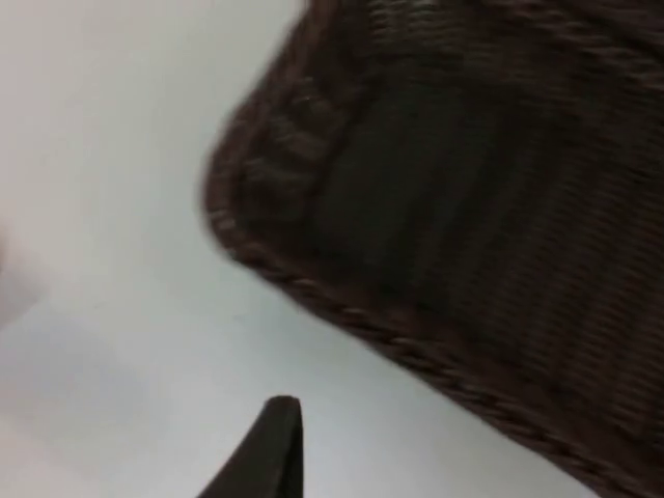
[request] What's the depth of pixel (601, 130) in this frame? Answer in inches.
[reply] Looks like 13.0 in.
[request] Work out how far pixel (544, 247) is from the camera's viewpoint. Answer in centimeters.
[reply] It's roughly 33.1 cm from the lens.
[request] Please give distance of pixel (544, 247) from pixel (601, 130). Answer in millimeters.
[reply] I get 67 mm.
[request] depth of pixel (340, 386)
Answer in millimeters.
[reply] 322 mm from the camera.
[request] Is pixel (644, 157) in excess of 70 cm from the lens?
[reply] No.
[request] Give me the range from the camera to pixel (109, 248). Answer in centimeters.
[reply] I'd estimate 33.5 cm.
